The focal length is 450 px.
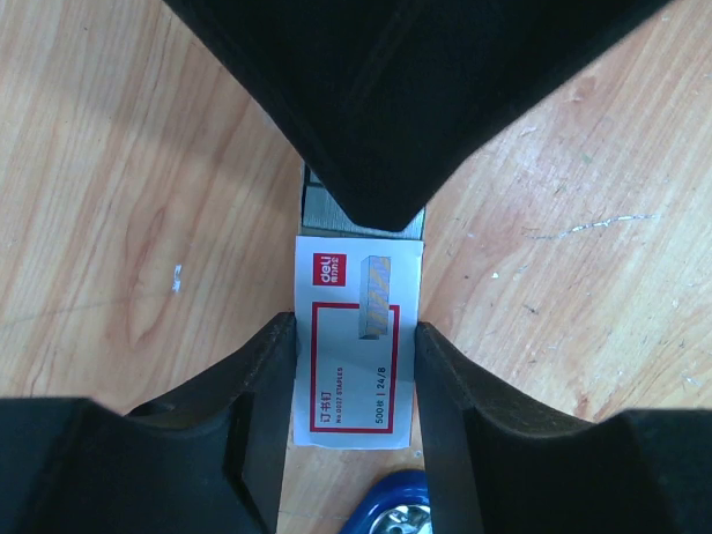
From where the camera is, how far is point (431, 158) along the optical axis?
0.08 m

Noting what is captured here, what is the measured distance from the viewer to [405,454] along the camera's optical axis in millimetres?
160

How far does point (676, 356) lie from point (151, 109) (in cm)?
19.3

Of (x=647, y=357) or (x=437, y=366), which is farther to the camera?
(x=647, y=357)

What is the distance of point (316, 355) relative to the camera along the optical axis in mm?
141

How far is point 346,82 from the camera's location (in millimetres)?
65

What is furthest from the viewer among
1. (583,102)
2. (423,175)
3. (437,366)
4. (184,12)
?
(583,102)

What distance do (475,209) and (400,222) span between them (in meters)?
0.06

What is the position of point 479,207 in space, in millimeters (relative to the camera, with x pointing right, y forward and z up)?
(40, 146, 19)

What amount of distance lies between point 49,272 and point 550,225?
16.7 centimetres

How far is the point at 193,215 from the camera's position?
0.483ft

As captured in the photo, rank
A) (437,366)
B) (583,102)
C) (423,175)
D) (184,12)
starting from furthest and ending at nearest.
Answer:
(583,102) → (437,366) → (423,175) → (184,12)

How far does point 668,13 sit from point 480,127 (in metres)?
0.12

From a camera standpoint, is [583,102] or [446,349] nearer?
[446,349]

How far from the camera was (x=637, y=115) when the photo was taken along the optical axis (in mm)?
141

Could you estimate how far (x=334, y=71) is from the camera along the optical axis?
0.06 meters

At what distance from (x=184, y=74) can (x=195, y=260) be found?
5.8cm

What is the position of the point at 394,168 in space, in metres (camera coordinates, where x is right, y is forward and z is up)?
(0.007, 0.080, 0.017)

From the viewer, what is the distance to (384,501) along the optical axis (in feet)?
0.51

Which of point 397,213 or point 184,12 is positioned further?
point 397,213

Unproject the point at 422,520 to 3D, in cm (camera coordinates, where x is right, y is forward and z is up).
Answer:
(2.3, 15.3, -8.7)

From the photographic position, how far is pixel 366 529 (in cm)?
15.7
